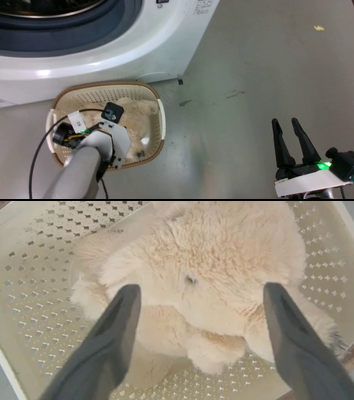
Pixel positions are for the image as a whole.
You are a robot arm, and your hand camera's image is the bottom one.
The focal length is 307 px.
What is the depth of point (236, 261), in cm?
18.4
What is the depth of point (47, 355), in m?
0.263
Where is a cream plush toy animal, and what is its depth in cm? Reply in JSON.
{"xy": [222, 237], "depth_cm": 18.3}
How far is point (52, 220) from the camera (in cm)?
28.1
